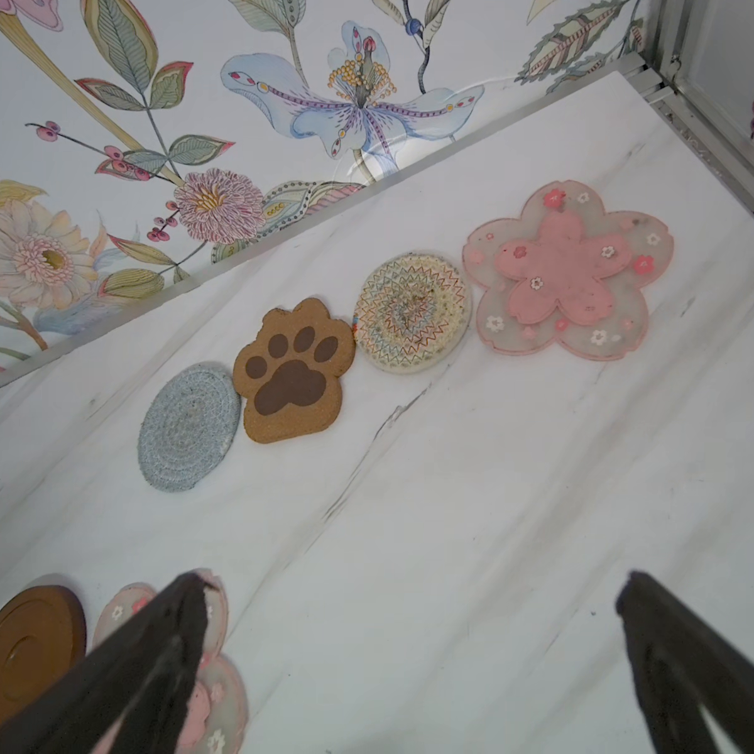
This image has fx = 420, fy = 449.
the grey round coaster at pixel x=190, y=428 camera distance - 381 millimeters.
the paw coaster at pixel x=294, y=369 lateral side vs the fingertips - Left.
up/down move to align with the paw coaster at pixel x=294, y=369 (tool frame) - 86 millimeters down.
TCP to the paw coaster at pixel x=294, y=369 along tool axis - 262 millimeters.
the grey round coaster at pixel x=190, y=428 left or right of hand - Left.
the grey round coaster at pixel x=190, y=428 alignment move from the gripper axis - 193 millimeters left and 138 millimeters down.
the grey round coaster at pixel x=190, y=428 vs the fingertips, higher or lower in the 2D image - Higher.
